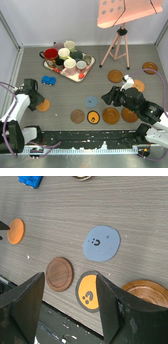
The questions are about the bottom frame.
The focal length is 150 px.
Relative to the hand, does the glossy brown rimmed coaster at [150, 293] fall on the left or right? right
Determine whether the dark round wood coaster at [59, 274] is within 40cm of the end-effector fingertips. yep
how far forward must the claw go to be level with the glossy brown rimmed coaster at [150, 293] 1.7in
